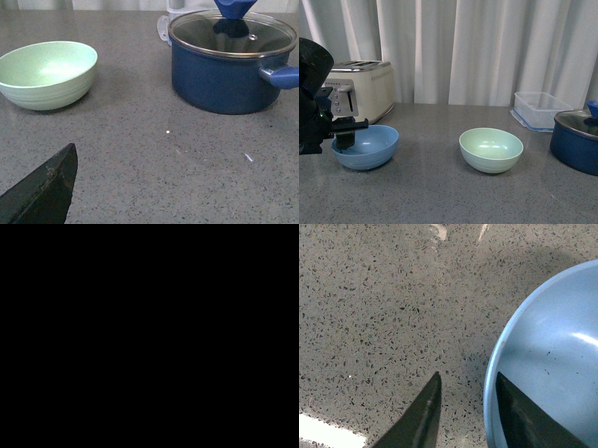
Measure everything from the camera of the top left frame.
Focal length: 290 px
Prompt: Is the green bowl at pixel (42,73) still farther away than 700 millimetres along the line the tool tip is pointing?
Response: no

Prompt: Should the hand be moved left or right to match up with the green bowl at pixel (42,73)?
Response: left

